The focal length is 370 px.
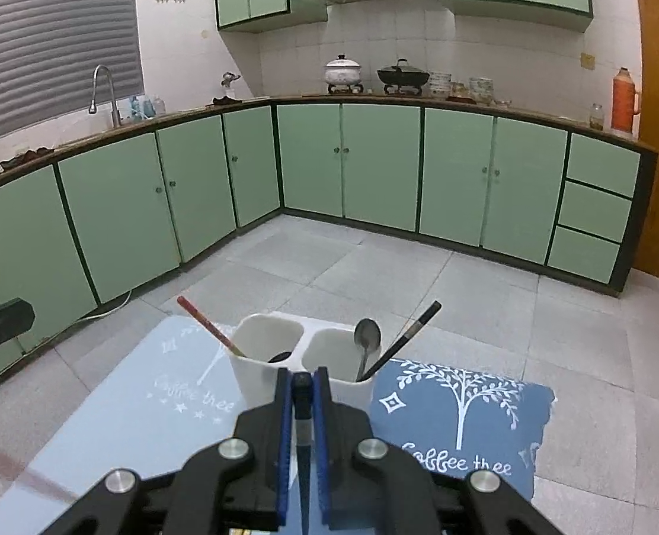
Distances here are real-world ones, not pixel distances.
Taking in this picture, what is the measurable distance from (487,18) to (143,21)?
2070mm

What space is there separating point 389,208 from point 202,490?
6.678 ft

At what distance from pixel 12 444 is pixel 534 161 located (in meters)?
2.436

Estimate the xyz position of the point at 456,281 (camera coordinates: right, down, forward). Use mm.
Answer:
(600, 62, 1643)

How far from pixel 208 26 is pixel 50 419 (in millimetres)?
2543

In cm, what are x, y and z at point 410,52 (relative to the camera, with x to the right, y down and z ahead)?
(53.9, -138.4, 200.3)

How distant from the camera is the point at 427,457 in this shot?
0.355 metres

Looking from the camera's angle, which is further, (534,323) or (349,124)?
(349,124)

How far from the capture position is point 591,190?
4.429 ft

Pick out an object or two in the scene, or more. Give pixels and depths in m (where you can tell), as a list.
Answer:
- white two-compartment utensil holder (277,371)
- dark blue-black chopstick (303,472)
- blue mat (460,425): 0.390 m
- black chopstick (410,333): 0.273 m
- red-tipped chopstick (205,324): 0.290 m
- metal spoon (367,339): 0.350 m

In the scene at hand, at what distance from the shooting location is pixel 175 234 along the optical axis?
169.0 centimetres

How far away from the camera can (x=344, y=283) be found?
5.450ft

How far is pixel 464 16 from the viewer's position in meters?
1.709

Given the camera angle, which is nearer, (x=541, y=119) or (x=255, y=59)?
(x=541, y=119)

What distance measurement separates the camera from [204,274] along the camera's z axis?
1759mm

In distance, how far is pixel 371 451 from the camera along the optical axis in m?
0.074

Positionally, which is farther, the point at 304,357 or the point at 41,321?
the point at 41,321

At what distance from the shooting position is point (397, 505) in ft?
0.191
